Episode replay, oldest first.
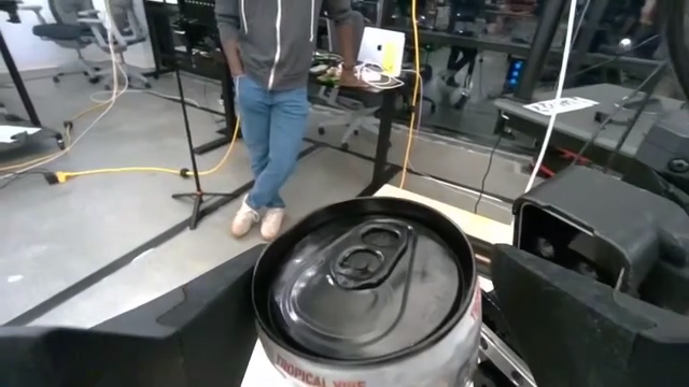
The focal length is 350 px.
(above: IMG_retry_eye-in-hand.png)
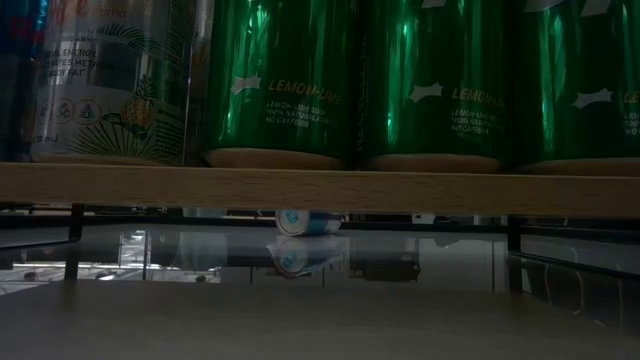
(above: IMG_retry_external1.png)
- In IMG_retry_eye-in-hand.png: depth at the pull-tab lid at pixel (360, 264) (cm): 10
